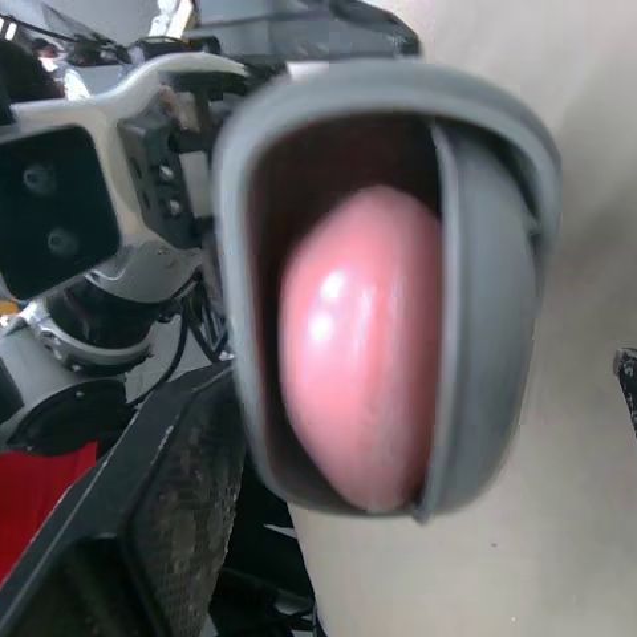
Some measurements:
(1) Say the depth of the pink soap bar seen at (361, 278).
Solution: I'd estimate 59 millimetres.
(2) I need the length of the pink soap bar seen at (361, 278).
Solution: Roughly 40 millimetres.
